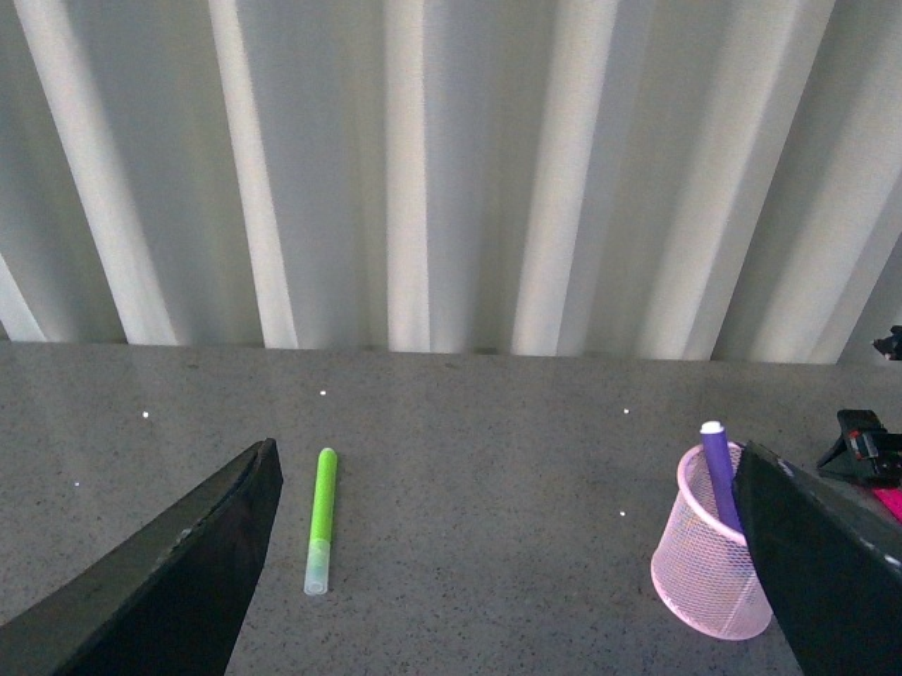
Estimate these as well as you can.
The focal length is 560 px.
* **sideways and up-down fingertip shift to the purple pen at (719, 472):** 17.1 cm to the right, 19.1 cm down
* **the cup at (705, 565) above/below tool axis (wrist cam):** 22.5 cm down
* **the purple pen at (719, 472) forward offset from fingertips along the gripper's axis:** 20.4 cm
* **gripper lateral delta to the cup at (705, 565):** 15.1 cm to the right
* **the cup at (705, 565) approach-axis distance ahead of gripper:** 15.7 cm
